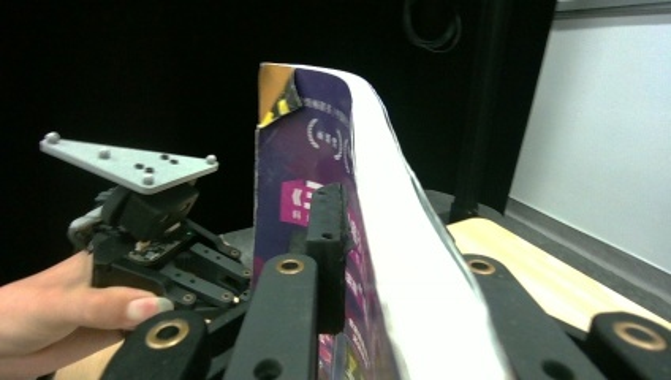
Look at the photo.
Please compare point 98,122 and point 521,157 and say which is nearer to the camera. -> point 98,122
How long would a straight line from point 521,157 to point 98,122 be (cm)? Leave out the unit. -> 174
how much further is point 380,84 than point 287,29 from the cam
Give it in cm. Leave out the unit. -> 22
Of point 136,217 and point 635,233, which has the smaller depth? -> point 136,217
